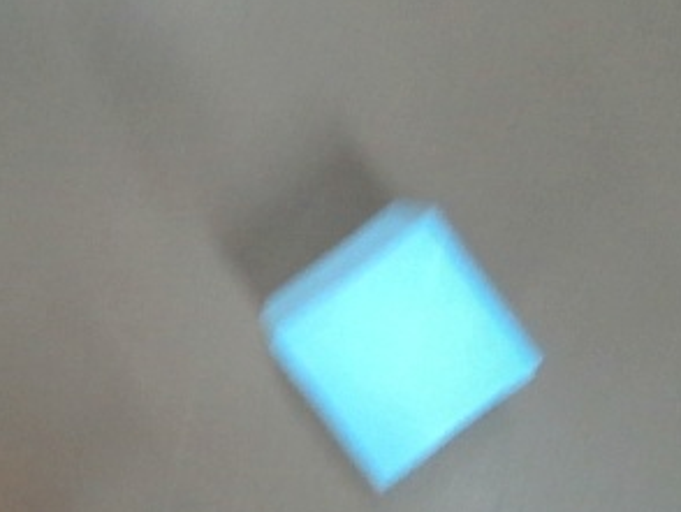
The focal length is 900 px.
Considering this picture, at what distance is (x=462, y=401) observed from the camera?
27.6 centimetres

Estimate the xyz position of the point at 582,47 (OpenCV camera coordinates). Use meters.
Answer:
(0.086, -0.074, 0.332)

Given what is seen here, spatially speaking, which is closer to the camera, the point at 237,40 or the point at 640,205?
the point at 237,40

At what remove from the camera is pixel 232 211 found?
321 mm

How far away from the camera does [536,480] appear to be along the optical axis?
34.6 centimetres

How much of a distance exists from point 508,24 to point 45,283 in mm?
189

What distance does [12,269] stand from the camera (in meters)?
0.313

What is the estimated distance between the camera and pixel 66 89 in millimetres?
310

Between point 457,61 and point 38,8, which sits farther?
point 457,61

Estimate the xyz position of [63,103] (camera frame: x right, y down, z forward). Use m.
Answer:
(-0.097, -0.054, 0.310)

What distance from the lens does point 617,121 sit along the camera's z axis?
336mm

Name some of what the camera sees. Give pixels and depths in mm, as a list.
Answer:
- blue block (401, 339): 272 mm

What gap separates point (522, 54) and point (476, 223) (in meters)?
0.062

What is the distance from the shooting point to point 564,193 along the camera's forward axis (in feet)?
1.104

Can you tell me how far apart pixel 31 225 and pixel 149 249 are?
43 mm

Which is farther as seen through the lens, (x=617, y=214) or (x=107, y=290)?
(x=617, y=214)

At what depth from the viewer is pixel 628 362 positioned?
34.6 cm

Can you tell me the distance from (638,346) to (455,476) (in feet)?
0.275
